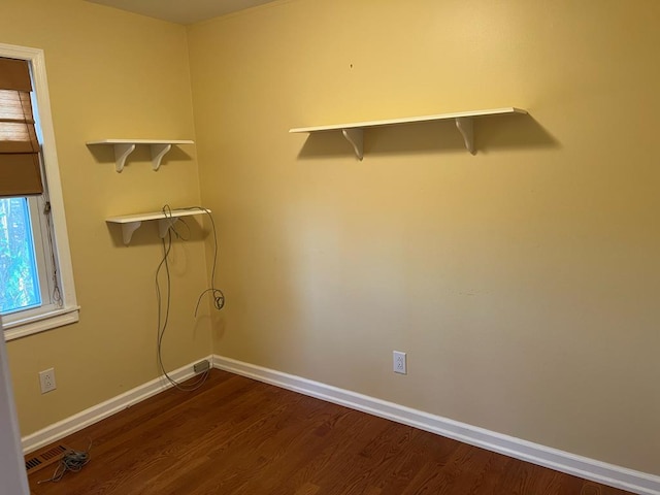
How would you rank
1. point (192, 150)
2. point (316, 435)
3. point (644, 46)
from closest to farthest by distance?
point (644, 46) → point (316, 435) → point (192, 150)

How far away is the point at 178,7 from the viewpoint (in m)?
2.81

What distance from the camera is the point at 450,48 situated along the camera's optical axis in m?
2.28

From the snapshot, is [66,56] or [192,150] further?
[192,150]

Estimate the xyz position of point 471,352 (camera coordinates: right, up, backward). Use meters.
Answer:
(0.69, -0.51, -2.45)

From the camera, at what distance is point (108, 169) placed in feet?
9.27

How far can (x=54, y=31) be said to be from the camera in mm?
2531

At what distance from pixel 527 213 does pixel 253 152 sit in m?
1.65

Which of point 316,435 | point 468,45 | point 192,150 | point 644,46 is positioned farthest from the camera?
point 192,150

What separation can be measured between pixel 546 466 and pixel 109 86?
2.96 metres

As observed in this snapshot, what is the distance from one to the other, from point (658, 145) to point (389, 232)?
121 centimetres

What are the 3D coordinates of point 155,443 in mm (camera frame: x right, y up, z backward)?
(-909, -1022, -2617)

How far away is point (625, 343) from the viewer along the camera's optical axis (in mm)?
2061

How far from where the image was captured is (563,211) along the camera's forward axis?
2.12 metres

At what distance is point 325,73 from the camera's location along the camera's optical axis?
2.69 metres

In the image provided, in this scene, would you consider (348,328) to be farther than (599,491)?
Yes

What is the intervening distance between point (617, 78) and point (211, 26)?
2263 millimetres

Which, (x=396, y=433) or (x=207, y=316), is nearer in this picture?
(x=396, y=433)

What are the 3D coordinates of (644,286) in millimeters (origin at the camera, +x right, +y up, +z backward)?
(1243, -153, -1993)

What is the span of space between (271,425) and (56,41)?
2.29m

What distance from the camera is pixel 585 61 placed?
1.99m

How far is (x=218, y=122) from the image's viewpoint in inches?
125

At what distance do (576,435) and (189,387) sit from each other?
7.40 feet
